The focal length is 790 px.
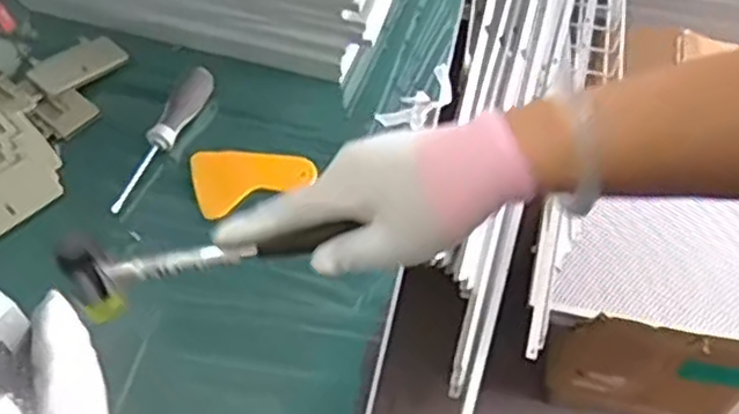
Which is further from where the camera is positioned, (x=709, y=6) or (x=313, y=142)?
(x=709, y=6)

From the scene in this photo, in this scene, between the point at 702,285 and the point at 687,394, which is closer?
the point at 702,285

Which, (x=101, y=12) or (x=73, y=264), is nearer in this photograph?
(x=73, y=264)

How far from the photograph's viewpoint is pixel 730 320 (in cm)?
85.7

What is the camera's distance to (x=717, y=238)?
799 mm

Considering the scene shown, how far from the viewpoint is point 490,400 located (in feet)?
4.303

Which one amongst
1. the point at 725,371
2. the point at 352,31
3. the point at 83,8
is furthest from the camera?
the point at 725,371

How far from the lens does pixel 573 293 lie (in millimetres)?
919

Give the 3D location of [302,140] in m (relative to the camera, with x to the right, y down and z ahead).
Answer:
(-0.069, -0.069, 0.820)

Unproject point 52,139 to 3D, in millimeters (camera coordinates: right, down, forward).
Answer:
(-278, -59, 693)

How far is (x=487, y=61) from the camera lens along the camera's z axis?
38.67 inches

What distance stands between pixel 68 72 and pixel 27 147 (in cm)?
10.4

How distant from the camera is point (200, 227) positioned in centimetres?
63.9

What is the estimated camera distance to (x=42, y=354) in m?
0.293

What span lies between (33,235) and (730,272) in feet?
2.217

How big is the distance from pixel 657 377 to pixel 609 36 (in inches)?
18.06

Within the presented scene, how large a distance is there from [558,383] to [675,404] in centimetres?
15.9

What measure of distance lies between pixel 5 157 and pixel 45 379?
41.1 centimetres

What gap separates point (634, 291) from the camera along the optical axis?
88.6 centimetres

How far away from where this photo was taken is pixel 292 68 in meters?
0.751

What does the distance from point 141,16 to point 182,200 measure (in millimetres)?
208

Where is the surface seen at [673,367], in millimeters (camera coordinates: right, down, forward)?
(387, 204, 1005)

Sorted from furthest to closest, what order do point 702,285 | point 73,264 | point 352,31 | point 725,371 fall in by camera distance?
1. point 725,371
2. point 702,285
3. point 352,31
4. point 73,264
